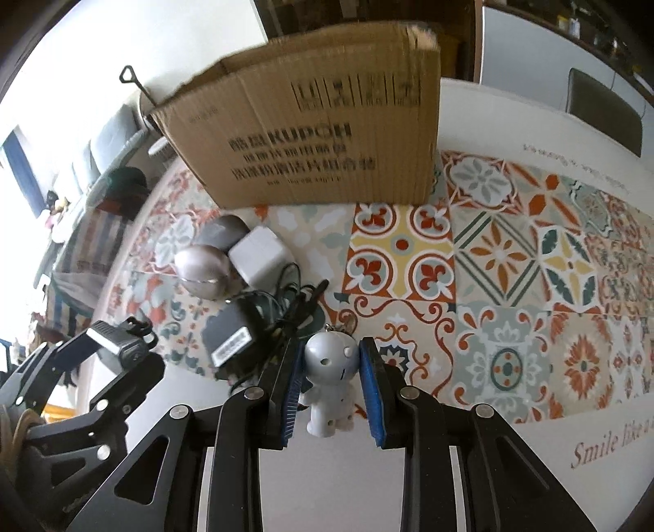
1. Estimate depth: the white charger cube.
193 millimetres.
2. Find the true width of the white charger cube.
43 millimetres.
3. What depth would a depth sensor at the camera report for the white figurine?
100 millimetres.
